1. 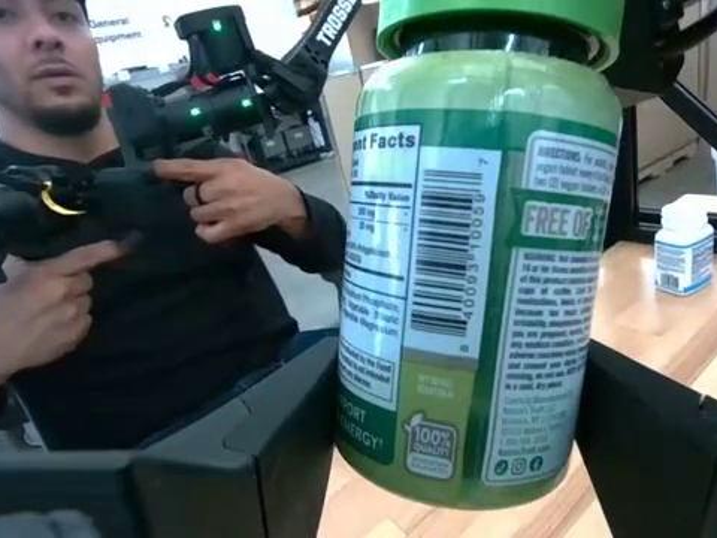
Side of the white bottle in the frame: right.
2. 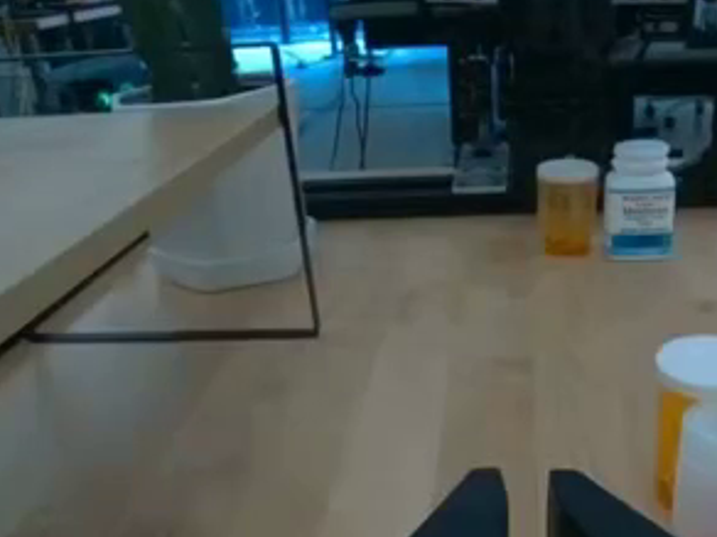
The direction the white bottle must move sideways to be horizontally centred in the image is left.
